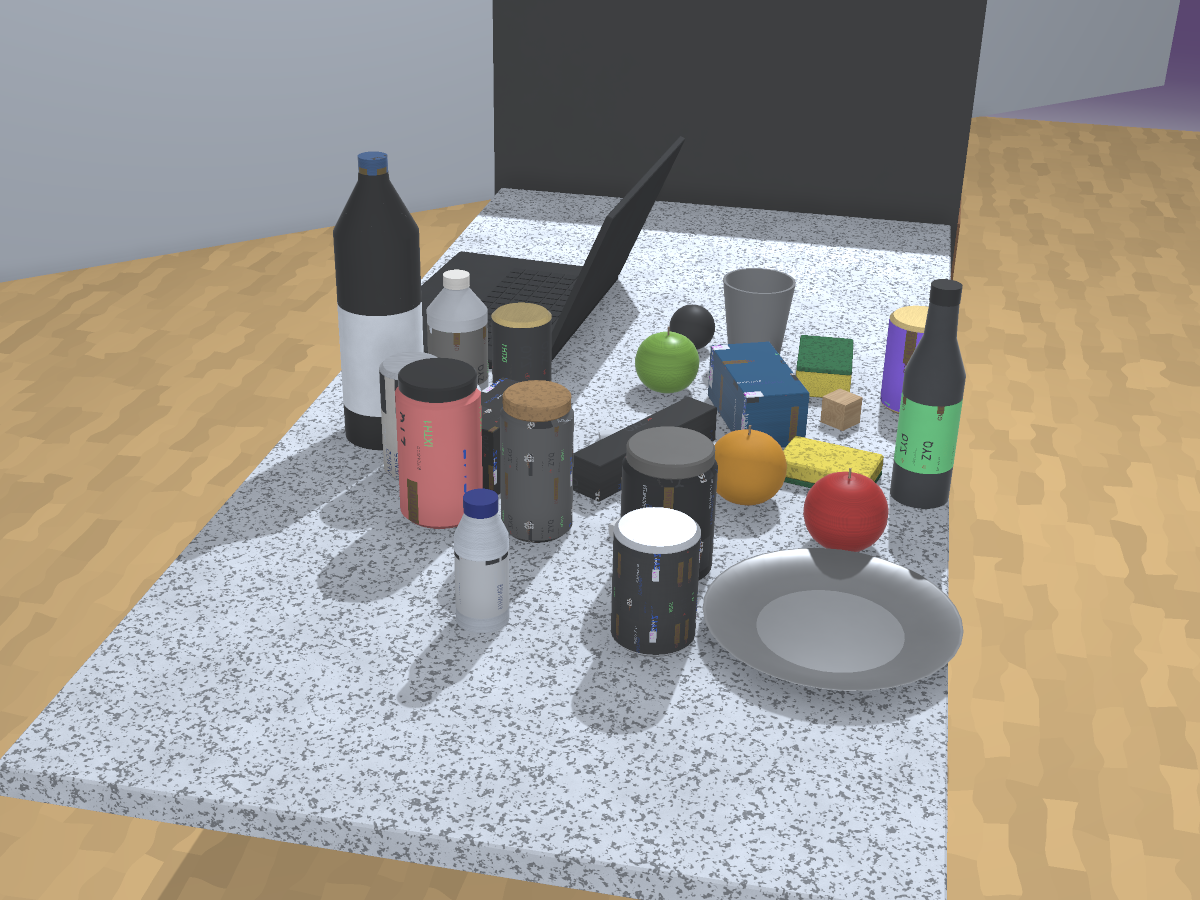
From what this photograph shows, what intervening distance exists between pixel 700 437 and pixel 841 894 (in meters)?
0.471

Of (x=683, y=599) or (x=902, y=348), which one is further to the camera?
(x=902, y=348)

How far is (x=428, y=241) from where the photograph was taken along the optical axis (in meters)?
4.419

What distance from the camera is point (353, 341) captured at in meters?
1.595

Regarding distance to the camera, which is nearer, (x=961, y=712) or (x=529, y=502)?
(x=529, y=502)

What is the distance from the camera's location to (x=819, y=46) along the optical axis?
7.467 feet

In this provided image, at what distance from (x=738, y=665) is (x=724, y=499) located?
0.292 m

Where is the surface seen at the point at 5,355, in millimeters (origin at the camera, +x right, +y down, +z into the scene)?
(-1413, -225, 3642)

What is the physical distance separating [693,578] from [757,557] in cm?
14.8

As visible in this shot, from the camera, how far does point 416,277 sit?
1587 millimetres

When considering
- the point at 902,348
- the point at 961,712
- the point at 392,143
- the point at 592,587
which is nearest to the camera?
the point at 592,587

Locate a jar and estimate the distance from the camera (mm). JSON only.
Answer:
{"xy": [438, 440], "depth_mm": 1448}

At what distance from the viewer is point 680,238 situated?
7.465ft

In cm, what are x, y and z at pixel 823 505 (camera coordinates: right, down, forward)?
(21.0, 5.2, 144.0)

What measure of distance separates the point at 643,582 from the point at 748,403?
0.412m

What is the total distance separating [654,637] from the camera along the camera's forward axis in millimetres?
1299

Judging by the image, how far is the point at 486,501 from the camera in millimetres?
1298

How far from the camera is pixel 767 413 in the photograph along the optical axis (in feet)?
5.402

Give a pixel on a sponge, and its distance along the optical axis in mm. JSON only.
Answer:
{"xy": [824, 364], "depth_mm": 1780}
